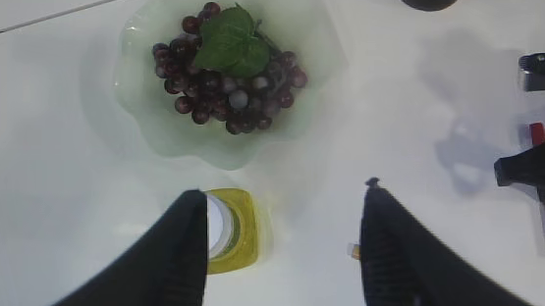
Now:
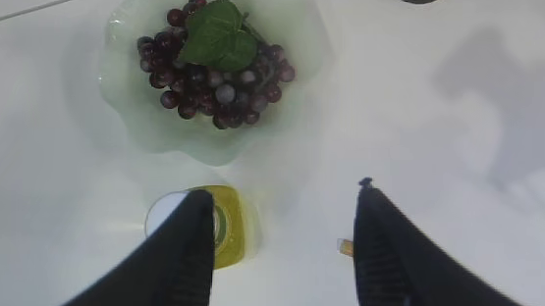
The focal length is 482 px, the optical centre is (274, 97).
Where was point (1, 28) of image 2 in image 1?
[20, 35]
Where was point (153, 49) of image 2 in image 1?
[168, 55]
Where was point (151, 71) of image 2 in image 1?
[166, 77]
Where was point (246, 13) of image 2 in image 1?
[260, 20]
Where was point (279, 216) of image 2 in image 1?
[291, 220]
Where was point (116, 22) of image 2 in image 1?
[132, 29]
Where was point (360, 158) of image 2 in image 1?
[372, 164]
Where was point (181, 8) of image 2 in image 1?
[195, 15]
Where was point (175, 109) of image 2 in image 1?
[189, 114]
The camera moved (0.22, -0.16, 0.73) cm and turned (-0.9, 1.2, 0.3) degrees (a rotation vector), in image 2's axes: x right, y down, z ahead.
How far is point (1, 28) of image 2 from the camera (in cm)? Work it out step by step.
Match in image 1: (20, 35)
Lens distortion: small
With the camera's turn undone = (20, 35) rotated by (0.9, -1.2, -0.3) degrees = (6, 28)
Disparity in x = 6 - 1 = 5 px, too small to triangulate
Estimated depth ≈ 57.0 cm
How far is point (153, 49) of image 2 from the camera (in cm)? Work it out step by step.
Match in image 1: (168, 55)
Lens distortion: small
With the camera's turn undone = (168, 55) rotated by (0.9, -1.2, -0.3) degrees = (157, 48)
Disparity in x = 157 - 153 = 4 px, too small to triangulate
Estimated depth ≈ 48.7 cm
